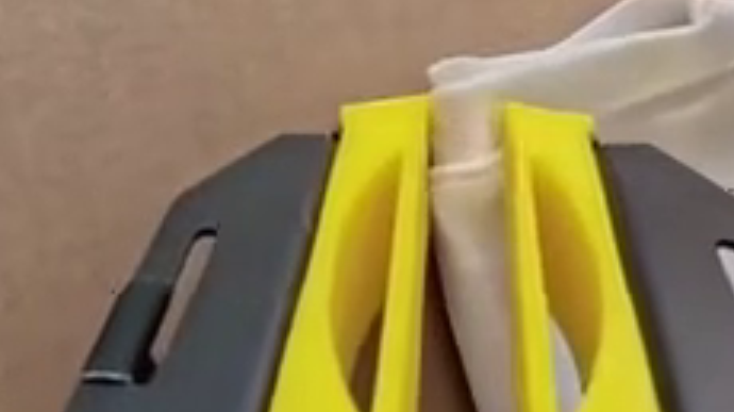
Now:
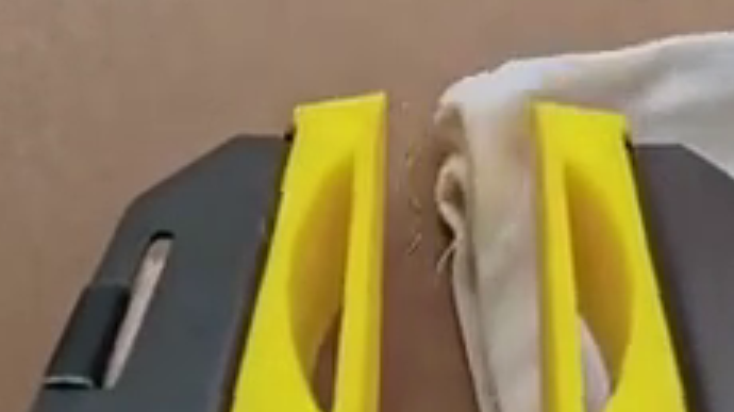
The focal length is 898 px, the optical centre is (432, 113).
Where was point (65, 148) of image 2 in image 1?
out of view
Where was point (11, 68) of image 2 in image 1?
out of view
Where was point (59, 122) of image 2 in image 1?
out of view
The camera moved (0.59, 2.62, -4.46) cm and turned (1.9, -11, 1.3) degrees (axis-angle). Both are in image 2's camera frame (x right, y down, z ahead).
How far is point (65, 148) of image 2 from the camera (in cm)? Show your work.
Match in image 1: out of view, so can't triangulate
Estimated depth ≈ 22.5 cm
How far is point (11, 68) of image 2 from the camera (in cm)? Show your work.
Match in image 1: out of view, so can't triangulate
Estimated depth ≈ 22.3 cm
